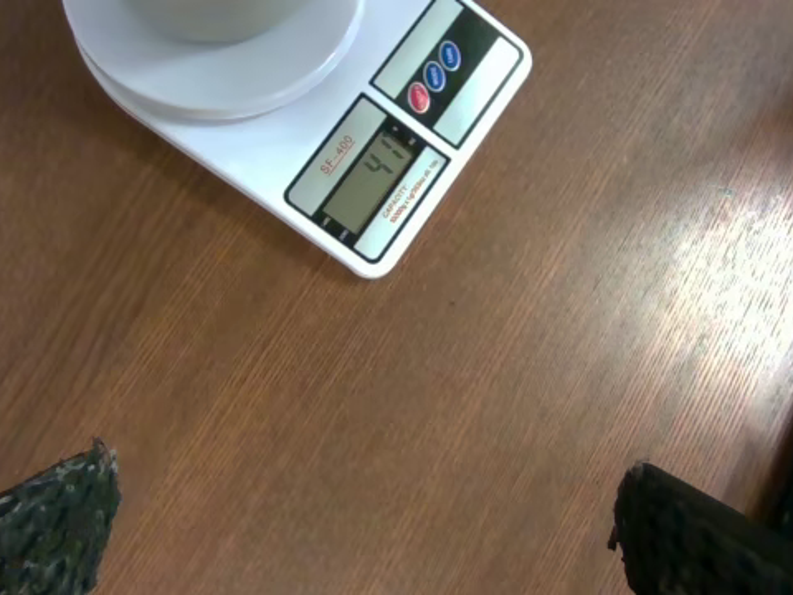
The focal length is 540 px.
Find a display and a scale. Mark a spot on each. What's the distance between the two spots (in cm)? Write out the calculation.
Display: pixel (380, 167), depth ≈ 26.4 cm
Scale: pixel (336, 113), depth ≈ 26.3 cm
Gap across the image ≈ 3.5 cm
Depth gap = 26.4 - 26.3 = 0.1 cm
Distance = √(gap across the image² + depth gap²) = √(3.5² + 0.1²) = 3.5 cm
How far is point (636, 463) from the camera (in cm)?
26.8
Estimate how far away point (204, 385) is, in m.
0.261
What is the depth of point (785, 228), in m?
0.294
